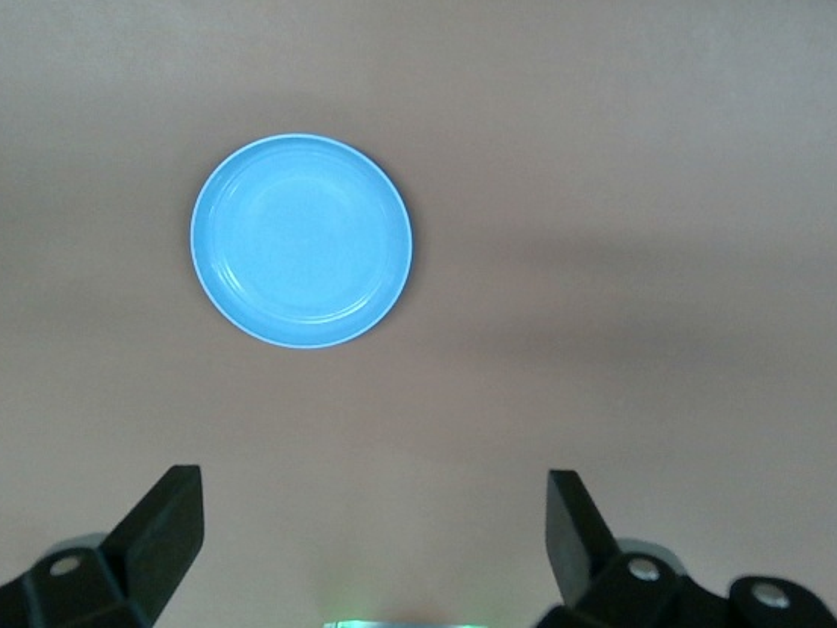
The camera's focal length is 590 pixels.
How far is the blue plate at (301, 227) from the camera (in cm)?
53.1
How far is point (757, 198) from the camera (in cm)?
55.5
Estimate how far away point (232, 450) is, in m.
0.604
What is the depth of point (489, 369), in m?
0.590
